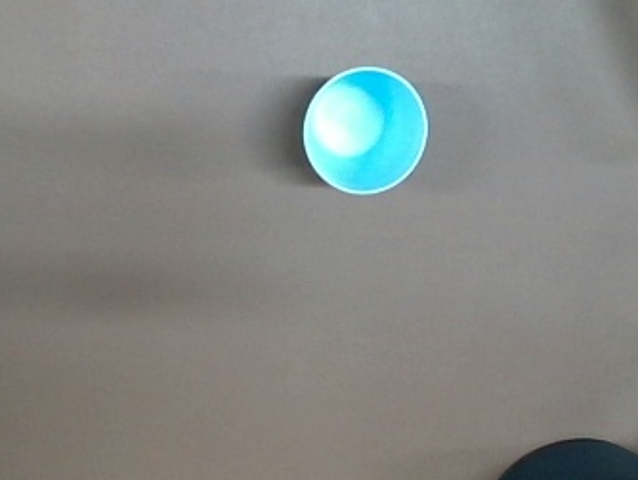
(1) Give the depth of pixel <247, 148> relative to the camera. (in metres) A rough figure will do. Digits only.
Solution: 0.54
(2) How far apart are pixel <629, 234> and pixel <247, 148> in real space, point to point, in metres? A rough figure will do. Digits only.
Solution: 0.30
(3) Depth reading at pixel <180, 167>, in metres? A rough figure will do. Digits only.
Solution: 0.53
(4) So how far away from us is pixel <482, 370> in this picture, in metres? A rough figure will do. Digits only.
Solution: 0.60
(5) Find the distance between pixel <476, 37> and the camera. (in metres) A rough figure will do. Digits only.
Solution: 0.53
